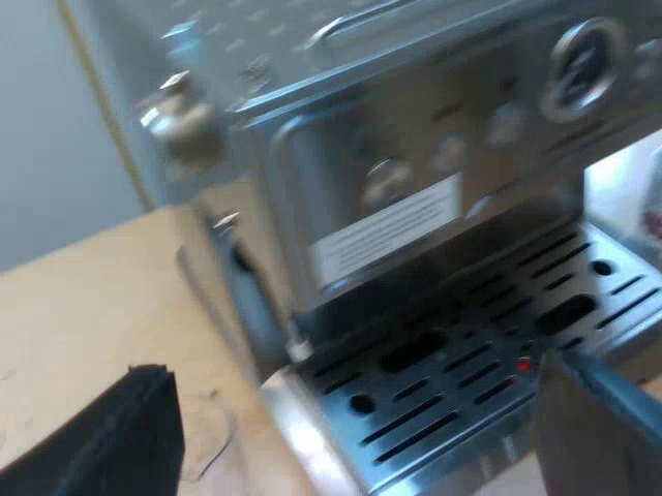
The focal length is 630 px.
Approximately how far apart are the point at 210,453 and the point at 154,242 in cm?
26.6

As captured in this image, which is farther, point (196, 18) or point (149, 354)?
point (149, 354)

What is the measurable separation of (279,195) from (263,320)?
203 mm

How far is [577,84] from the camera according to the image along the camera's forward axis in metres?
0.27

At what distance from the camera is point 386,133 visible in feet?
0.75

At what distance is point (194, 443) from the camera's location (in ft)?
1.57

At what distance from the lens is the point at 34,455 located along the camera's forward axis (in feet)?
0.28

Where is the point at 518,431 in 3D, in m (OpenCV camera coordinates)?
(0.115, 0.108, 0.407)

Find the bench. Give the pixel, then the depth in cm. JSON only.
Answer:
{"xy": [83, 301], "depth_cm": 60.4}

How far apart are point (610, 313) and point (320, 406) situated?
0.22 metres

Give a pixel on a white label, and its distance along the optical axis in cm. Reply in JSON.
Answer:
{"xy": [389, 233], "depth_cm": 25.9}

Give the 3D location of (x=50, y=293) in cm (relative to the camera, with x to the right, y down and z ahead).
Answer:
(-28.2, 3.0, 61.6)

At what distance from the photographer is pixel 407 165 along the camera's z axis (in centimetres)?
24.4

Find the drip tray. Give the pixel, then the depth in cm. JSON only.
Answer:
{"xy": [456, 382], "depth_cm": 42.8}

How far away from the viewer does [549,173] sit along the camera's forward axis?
29.5cm

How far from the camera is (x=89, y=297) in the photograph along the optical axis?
0.61 metres

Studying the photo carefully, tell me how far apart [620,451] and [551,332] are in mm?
385

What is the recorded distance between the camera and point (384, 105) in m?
0.22

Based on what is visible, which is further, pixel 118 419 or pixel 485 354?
pixel 485 354

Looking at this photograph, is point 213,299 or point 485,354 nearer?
point 485,354
